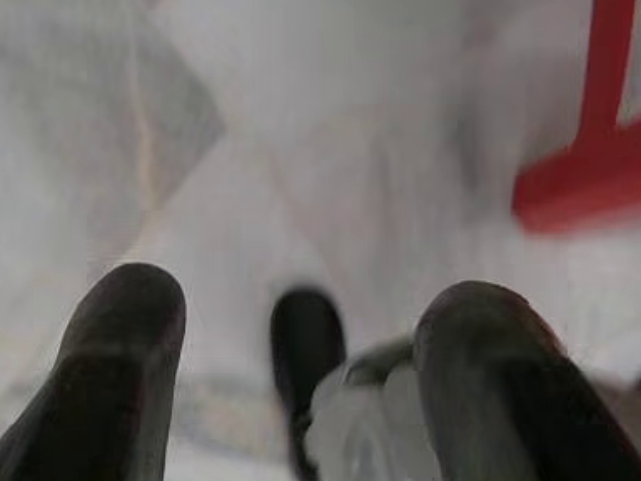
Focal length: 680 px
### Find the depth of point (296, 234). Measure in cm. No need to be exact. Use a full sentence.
Seen from the camera, point (296, 234) lies at a depth of 66cm.

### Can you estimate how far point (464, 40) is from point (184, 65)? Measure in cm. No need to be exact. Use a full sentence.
The distance separating point (184, 65) and point (464, 40) is roughly 27cm.

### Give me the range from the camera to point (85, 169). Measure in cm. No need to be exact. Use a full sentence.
In camera coordinates, point (85, 169) has a depth of 64cm.

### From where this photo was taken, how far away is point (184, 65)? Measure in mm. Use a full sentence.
The depth of point (184, 65) is 651mm.

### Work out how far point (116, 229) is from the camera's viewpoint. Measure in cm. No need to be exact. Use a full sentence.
The z-distance from the camera to point (116, 229) is 64cm.

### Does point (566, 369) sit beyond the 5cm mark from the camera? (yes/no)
yes

